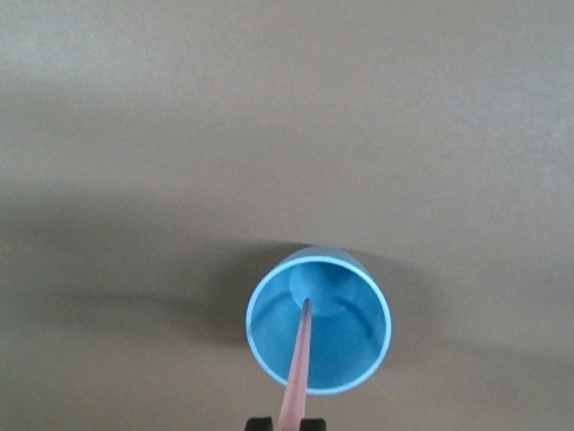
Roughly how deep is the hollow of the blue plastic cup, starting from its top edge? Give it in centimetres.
10.3
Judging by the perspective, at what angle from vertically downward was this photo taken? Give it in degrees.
8
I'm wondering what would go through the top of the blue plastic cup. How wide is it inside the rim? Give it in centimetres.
7.3
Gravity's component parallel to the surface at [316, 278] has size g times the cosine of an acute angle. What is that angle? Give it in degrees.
89
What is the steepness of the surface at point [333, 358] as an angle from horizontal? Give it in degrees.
83
